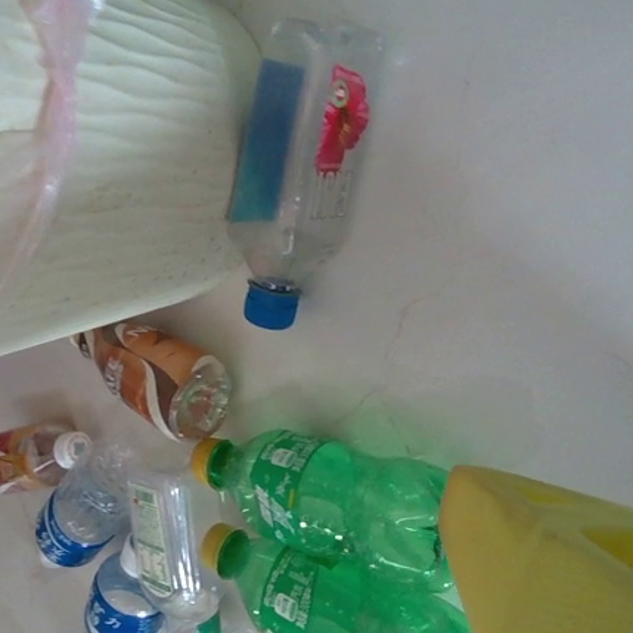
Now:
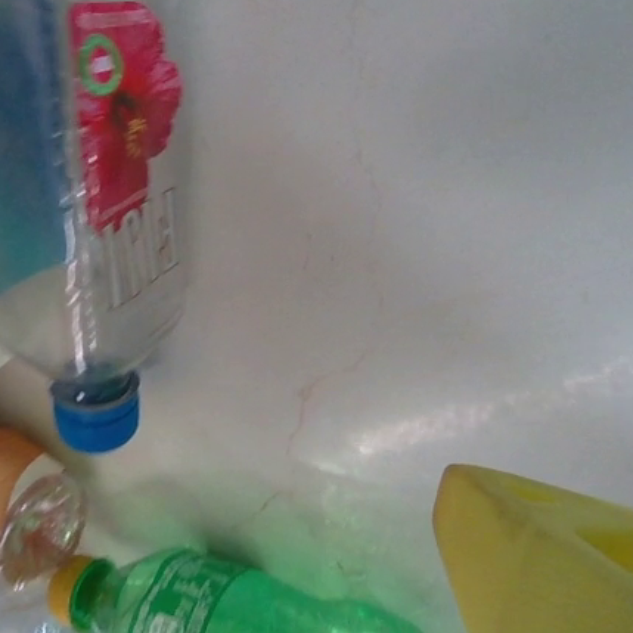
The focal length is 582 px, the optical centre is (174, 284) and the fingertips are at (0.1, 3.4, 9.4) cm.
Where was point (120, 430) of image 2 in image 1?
[284, 316]
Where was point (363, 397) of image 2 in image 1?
[442, 314]
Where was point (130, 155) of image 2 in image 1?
[339, 141]
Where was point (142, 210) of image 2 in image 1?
[336, 174]
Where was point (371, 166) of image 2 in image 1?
[465, 170]
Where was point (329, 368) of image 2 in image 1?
[424, 294]
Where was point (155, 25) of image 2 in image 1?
[363, 86]
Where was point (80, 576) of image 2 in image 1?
[214, 448]
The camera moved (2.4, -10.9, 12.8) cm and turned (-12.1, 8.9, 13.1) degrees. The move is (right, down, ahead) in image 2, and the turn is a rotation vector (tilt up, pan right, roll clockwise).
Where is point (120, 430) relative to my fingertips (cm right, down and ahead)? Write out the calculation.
Same point in image 1: (284, 316)
Lens distortion: small
With the camera's turn undone = (284, 316) rotated by (12.1, -8.9, -13.1) degrees = (184, 178)
Shift in y = 178 − 430 = -252 px
Pixels from centre = 178 − 284 = -106 px
Depth = (focal length × move down − pixels from centre × move ahead) / shift = (582 × (-10.9) − (-106) × 12.8) / (-252) = (-6343.8 − (-1356.8)) / (-252) = -4987 / (-252) = 19.8 cm
Right of the camera = (x − centre x) × depth / focal length = (120 − 174) × 19.8 / 582 = -1.8 cm
Down from the camera = (y − centre y) × depth / focal length = (430 − 284) × 19.8 / 582 = 5.0 cm
Offset = (right, down, depth) − fingertips = (-1.8, 5.0, 19.8) − (0.1, 3.4, 9.4) = (-1.9, 1.6, 10.4) cm
Is that point where the fingertips would close? no
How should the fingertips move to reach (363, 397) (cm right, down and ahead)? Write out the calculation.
Same point in image 1: (442, 314)
Lens distortion: small
With the camera's turn undone = (442, 314) rotated by (12.1, -8.9, -13.1) degrees = (330, 143)
Shift in y = 143 − 397 = -254 px
Pixels from centre = 143 − 284 = -141 px
Depth = (focal length × move down − pixels from centre × move ahead) / shift = (582 × (-10.9) − (-141) × 12.8) / (-254) = (-6343.8 − (-1804.8)) / (-254) = -4539 / (-254) = 17.9 cm
Right of the camera = (x − centre x) × depth / focal length = (363 − 174) × 17.9 / 582 = 5.8 cm
Down from the camera = (y − centre y) × depth / focal length = (397 − 284) × 17.9 / 582 = 3.5 cm
Offset = (right, down, depth) − fingertips = (5.8, 3.5, 17.9) − (0.1, 3.4, 9.4) = (5.7, 0.1, 8.5) cm
Is that point where the fingertips would close? no
